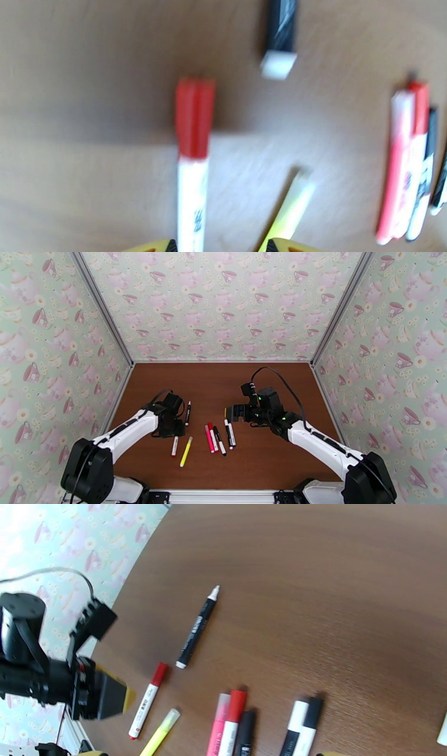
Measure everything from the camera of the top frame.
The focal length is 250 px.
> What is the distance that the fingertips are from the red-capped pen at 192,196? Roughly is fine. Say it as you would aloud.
four centimetres
